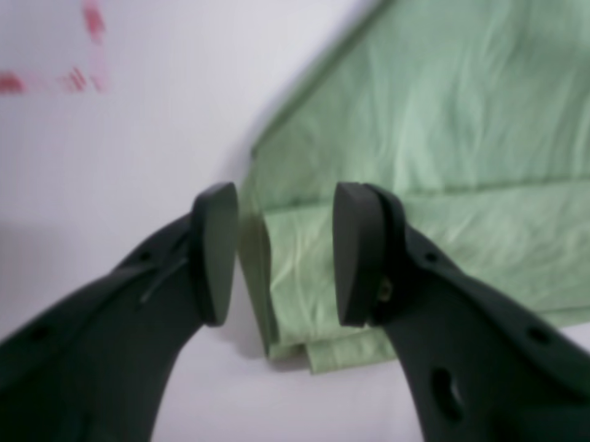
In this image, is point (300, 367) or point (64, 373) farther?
point (300, 367)

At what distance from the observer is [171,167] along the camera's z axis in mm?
216

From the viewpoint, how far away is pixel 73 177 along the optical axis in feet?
0.69

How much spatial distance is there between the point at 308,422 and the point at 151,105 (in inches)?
9.08

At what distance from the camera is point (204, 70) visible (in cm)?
22.1

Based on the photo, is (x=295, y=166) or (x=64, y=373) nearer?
(x=64, y=373)

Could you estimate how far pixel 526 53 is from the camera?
0.788 ft

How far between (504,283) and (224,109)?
22.4 centimetres

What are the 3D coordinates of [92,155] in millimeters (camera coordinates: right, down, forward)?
(-129, -42, 212)

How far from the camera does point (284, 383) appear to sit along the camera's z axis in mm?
216

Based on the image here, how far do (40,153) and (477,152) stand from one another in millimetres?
291

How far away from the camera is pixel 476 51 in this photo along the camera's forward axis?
9.31 inches

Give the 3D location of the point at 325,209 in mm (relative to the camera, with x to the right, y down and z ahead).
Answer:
(20, -8, 219)

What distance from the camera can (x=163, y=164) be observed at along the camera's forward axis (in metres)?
0.22

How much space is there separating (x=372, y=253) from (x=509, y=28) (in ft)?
0.82

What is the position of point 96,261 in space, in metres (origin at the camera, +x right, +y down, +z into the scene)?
(-0.125, 0.026, 0.208)

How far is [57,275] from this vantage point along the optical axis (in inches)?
8.11

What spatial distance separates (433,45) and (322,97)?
8.8 cm

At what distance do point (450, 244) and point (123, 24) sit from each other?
259mm

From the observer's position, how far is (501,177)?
23.8 centimetres
